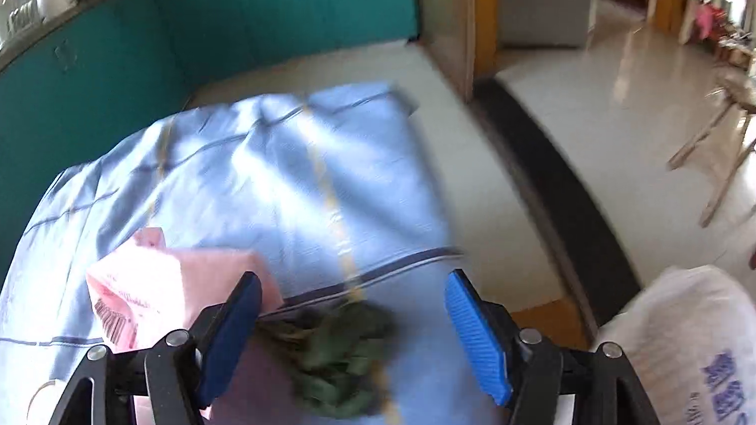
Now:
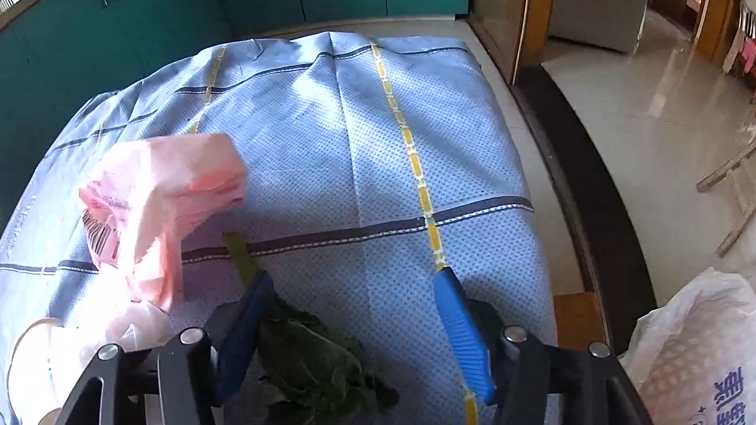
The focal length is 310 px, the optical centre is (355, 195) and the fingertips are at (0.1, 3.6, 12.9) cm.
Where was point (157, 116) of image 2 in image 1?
[118, 197]
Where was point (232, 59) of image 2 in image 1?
[179, 133]
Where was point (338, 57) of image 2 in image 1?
[271, 125]
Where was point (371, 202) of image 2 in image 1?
[300, 272]
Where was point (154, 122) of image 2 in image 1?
[116, 203]
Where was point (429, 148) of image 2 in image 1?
[353, 211]
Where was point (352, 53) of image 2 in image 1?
[284, 118]
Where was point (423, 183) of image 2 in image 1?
[347, 248]
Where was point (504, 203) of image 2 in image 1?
[423, 258]
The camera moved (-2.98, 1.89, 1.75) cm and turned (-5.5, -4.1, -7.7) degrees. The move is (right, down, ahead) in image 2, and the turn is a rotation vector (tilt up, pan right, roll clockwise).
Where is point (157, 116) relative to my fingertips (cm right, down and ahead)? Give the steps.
Same point in image 1: (118, 197)
Lens distortion: too large to triangulate
Depth by eye ≈ 22.0 cm
Right of the camera ≈ -17.0 cm
Down from the camera ≈ -6.8 cm
From the fingertips = (right, down, depth) − fingertips = (-17.0, -6.8, 22.0) − (0.1, 3.6, 12.9) = (-17.1, -10.4, 9.1) cm
Between the fingers? no
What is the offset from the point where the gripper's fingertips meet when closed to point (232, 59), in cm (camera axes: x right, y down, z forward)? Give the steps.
Same point in image 1: (179, 133)
Lens distortion: too large to triangulate
Depth by eye ≈ 26.1 cm
Right of the camera ≈ -11.9 cm
Down from the camera ≈ -13.2 cm
From the fingertips = (right, down, depth) − fingertips = (-11.9, -13.2, 26.1) − (0.1, 3.6, 12.9) = (-12.0, -16.8, 13.2) cm
Between the fingers? no
